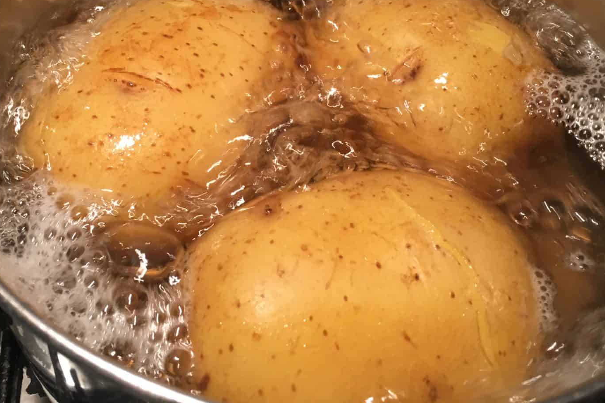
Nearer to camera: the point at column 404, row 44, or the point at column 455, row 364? point at column 455, row 364
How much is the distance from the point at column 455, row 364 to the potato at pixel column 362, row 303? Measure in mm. 27
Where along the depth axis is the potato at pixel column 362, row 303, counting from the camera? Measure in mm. 238
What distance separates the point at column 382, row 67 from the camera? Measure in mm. 301
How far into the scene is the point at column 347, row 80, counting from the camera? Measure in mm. 307
